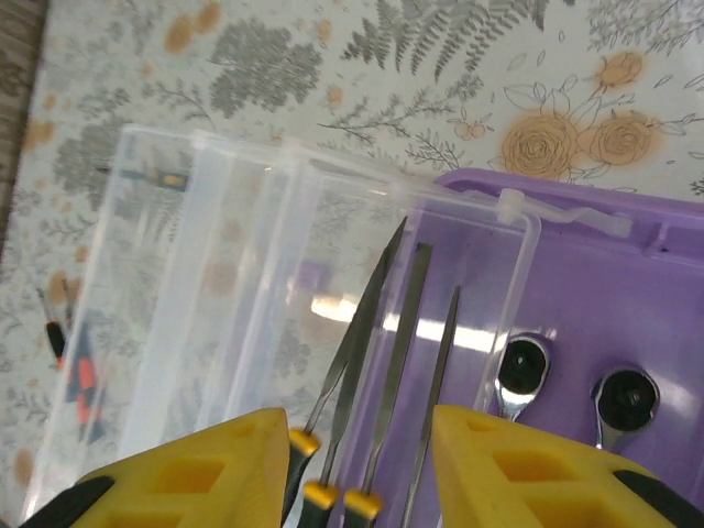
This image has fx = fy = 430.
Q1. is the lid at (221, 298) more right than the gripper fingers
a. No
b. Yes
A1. a. No

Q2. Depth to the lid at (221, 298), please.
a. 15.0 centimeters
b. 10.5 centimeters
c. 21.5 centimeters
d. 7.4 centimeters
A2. c. 21.5 centimeters

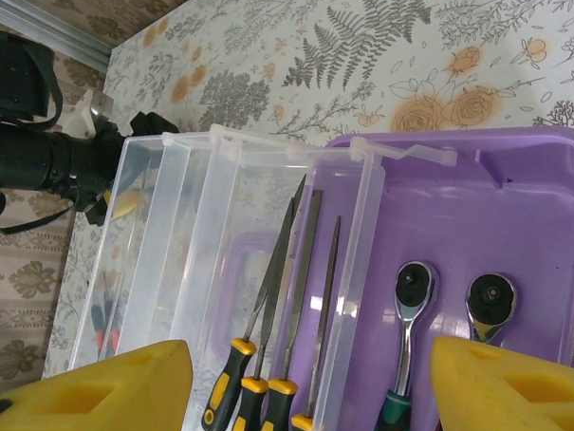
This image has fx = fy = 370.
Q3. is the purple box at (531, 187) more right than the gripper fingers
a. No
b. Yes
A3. b. Yes

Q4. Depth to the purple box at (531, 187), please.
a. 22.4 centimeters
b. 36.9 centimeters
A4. a. 22.4 centimeters

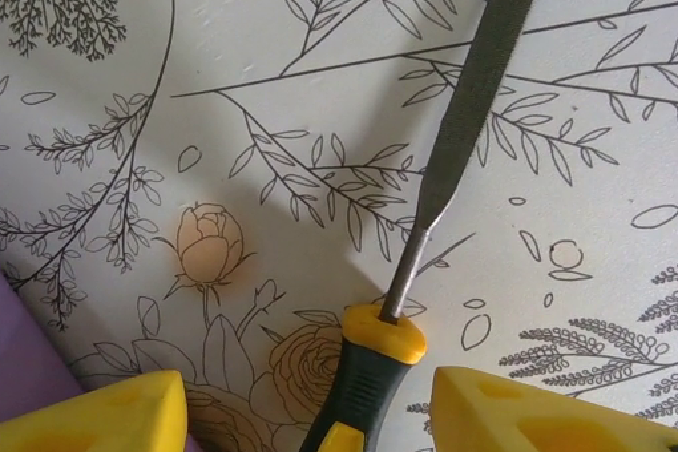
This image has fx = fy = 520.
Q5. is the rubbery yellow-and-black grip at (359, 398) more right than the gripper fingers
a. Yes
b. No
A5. a. Yes

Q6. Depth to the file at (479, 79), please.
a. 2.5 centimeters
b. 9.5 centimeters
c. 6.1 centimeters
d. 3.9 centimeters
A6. b. 9.5 centimeters

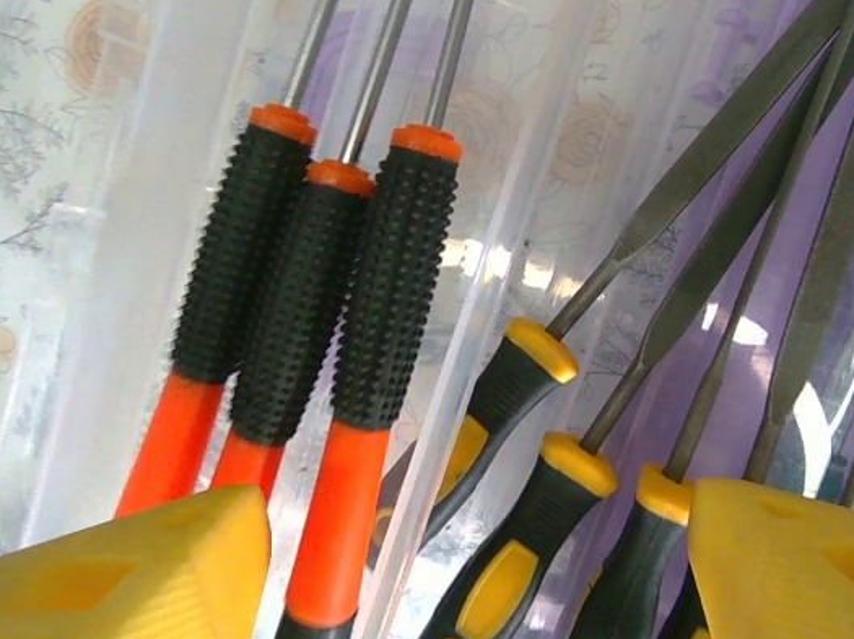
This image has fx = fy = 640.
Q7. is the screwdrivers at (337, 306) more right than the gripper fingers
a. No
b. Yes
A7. a. No

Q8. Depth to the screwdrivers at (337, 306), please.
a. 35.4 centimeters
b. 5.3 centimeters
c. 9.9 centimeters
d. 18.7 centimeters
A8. c. 9.9 centimeters

